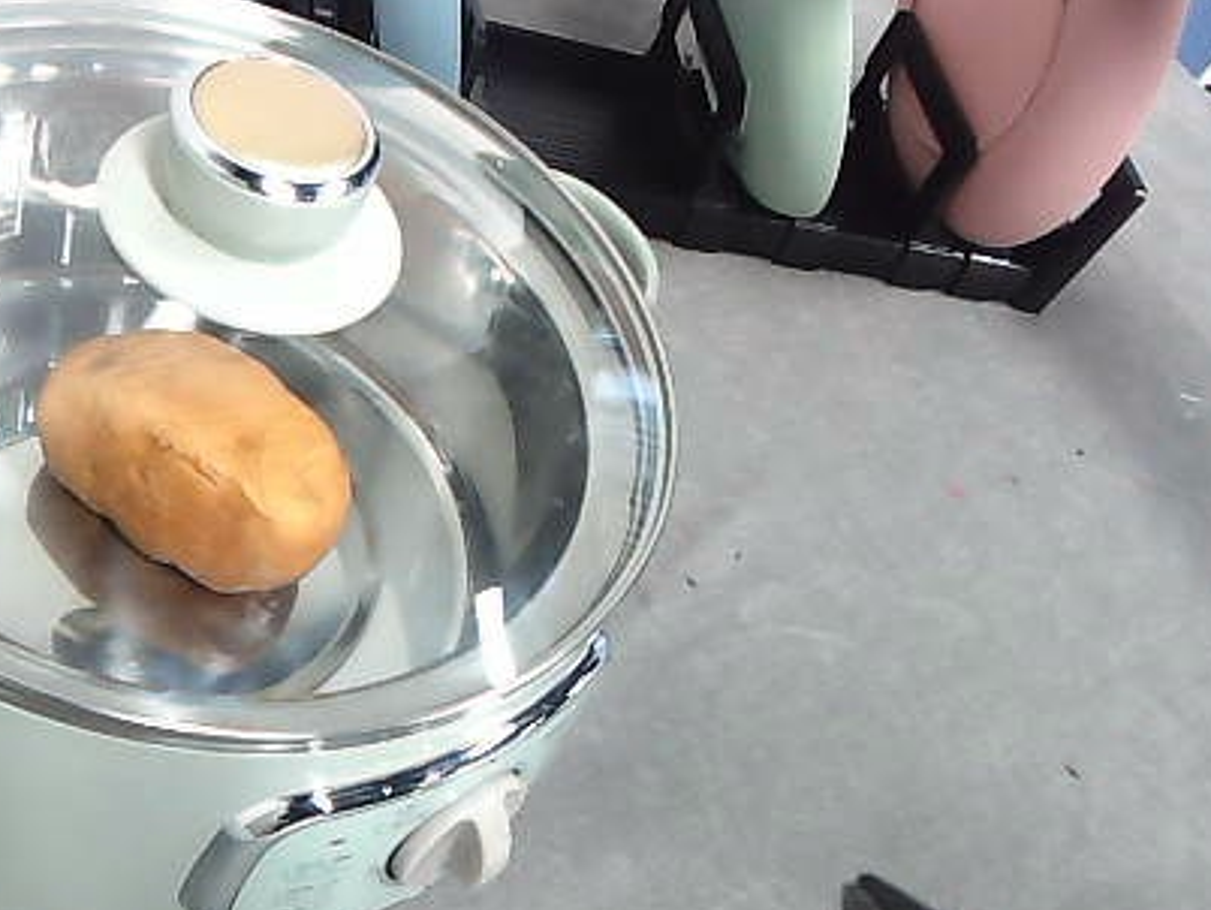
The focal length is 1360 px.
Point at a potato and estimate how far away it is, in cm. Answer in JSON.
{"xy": [167, 429], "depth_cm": 36.4}
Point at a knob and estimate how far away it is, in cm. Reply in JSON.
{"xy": [462, 842], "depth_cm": 32.5}
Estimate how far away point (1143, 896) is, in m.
0.51
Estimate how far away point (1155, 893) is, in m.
0.52
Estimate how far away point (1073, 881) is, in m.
0.51
